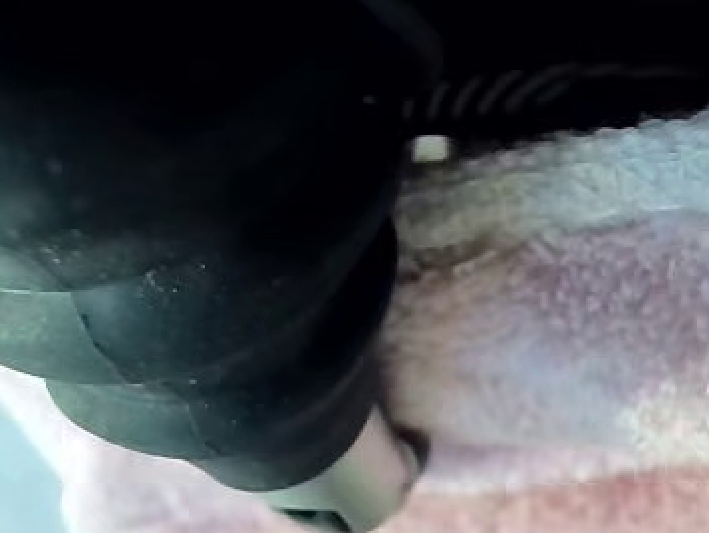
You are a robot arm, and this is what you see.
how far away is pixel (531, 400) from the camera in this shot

Around 0.079 m.

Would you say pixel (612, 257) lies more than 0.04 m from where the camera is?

yep

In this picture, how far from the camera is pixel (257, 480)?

About 0.071 m.

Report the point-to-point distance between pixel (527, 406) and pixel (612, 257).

That's roughly 0.024 m.

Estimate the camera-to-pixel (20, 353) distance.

Roughly 0.065 m from the viewpoint.

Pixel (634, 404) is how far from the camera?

Roughly 0.074 m.

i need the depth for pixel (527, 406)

The camera is 0.080 m from pixel (527, 406).

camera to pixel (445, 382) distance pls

The depth is 0.081 m.

